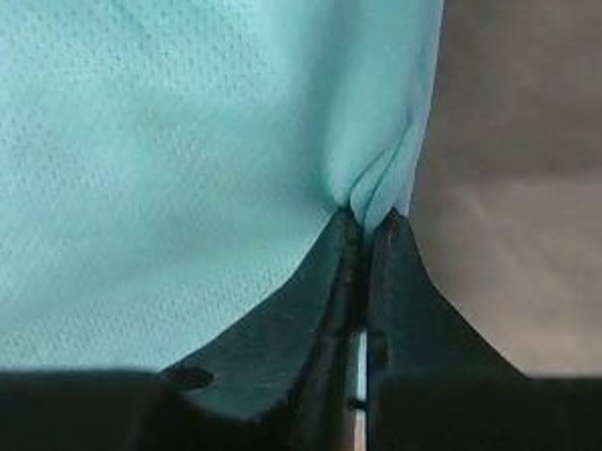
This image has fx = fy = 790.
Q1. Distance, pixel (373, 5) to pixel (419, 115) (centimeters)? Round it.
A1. 2 cm

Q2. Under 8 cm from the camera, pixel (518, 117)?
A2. no

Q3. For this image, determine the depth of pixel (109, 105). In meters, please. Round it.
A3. 0.15 m

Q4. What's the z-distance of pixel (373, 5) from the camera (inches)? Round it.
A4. 5 in

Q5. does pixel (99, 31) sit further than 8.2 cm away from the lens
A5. yes

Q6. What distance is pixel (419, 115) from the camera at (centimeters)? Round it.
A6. 14 cm

